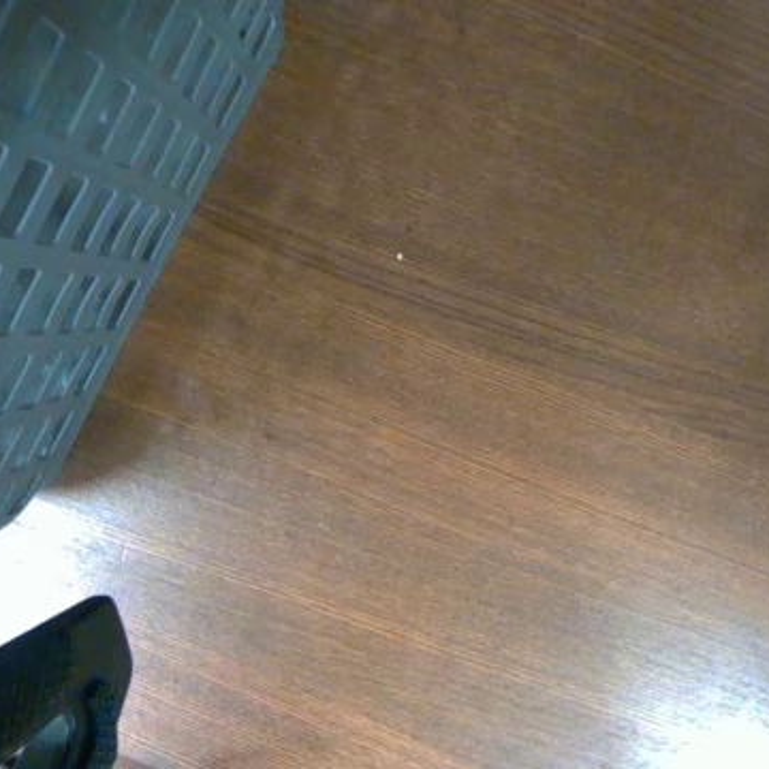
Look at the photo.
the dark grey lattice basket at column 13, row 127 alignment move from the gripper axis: left: 13 centimeters / up: 5 centimeters
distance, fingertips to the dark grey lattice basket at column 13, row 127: 20 centimeters
